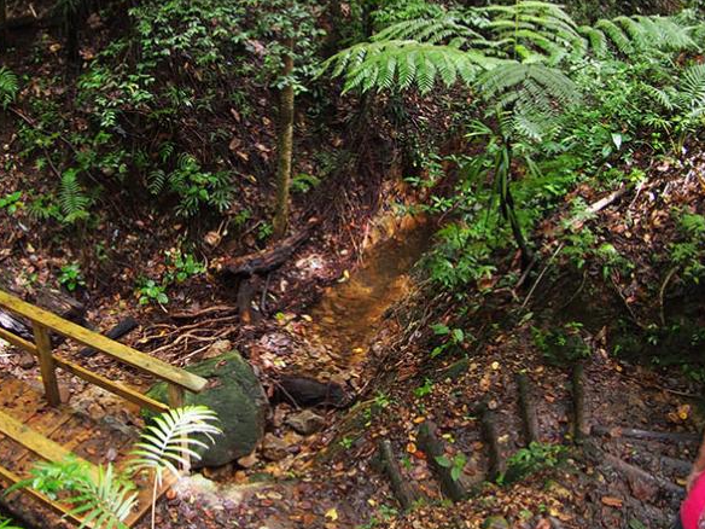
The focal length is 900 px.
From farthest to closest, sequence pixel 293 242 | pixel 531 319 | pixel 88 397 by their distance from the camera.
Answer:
pixel 293 242
pixel 88 397
pixel 531 319

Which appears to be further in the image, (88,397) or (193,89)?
(193,89)

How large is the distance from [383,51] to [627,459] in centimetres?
260

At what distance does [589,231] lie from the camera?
6.11m

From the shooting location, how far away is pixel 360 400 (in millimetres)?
7275

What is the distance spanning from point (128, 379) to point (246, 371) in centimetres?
152

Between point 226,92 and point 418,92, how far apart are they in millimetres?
2208

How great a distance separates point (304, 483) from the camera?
6131 millimetres

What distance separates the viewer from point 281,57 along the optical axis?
8134 millimetres

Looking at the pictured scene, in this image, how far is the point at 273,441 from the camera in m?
7.16

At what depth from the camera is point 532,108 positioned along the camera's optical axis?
4.90 metres

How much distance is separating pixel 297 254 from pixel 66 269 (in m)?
2.38

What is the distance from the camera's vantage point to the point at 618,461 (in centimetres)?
491

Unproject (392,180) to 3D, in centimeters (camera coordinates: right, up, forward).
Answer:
(42, 90, 970)

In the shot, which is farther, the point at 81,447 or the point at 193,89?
the point at 193,89

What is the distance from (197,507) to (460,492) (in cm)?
172

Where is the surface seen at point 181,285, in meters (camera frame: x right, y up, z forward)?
(-1.74, -0.21, 9.07)

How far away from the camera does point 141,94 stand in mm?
9184

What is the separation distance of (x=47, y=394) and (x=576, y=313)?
3.85 meters

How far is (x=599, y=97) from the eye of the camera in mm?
6449

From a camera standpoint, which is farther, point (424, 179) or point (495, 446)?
point (424, 179)

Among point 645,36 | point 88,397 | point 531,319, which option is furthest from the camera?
point 88,397

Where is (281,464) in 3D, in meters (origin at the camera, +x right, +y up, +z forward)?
(-0.54, -1.50, 6.81)
